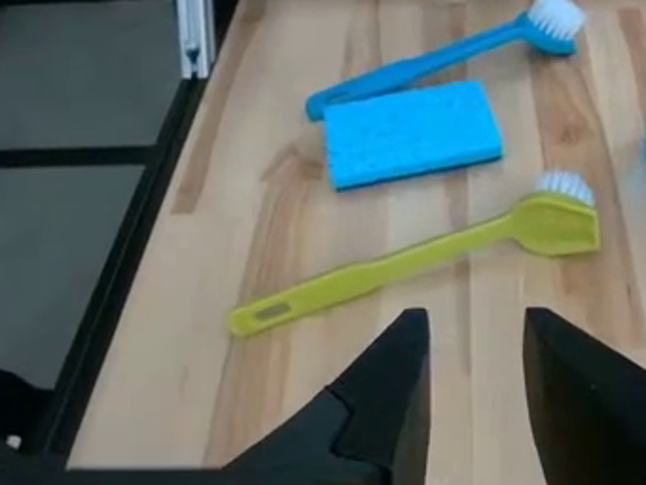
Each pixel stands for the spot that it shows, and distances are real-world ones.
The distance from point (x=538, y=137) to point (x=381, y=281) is 14.5 cm.
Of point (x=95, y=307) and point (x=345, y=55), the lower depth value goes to point (x=95, y=307).
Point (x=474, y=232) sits 31.7 cm from the camera.
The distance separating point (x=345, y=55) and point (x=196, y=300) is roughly 21.8 cm.
